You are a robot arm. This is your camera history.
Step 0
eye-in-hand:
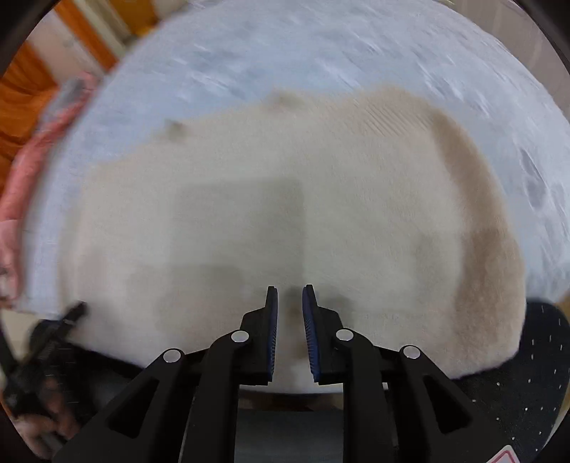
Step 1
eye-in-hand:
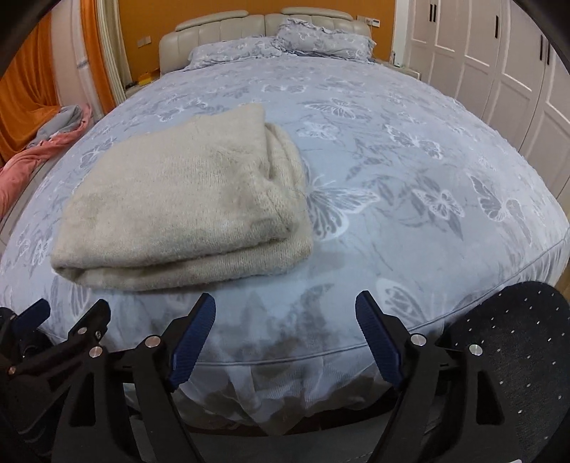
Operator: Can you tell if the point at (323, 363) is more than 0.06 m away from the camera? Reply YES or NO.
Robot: YES
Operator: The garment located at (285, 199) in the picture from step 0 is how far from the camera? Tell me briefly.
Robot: 0.161 m, roughly.
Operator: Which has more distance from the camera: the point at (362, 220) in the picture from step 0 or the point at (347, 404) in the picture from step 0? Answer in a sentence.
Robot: That would be the point at (362, 220) in the picture from step 0.
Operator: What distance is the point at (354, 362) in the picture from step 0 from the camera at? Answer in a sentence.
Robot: That's 0.065 m.
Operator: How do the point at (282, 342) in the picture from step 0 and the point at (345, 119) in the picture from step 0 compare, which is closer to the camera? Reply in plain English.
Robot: The point at (282, 342) in the picture from step 0, I think.
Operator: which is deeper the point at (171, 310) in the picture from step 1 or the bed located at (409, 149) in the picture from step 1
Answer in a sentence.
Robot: The bed located at (409, 149) in the picture from step 1, it's more distant.
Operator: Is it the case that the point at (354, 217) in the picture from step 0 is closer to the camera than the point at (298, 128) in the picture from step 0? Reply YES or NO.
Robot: YES
